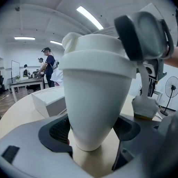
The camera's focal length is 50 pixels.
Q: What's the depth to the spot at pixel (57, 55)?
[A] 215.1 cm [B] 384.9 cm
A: B
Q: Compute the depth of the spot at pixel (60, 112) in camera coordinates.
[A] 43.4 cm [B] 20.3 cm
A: B
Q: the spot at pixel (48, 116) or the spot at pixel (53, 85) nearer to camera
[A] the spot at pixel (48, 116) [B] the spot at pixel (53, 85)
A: A
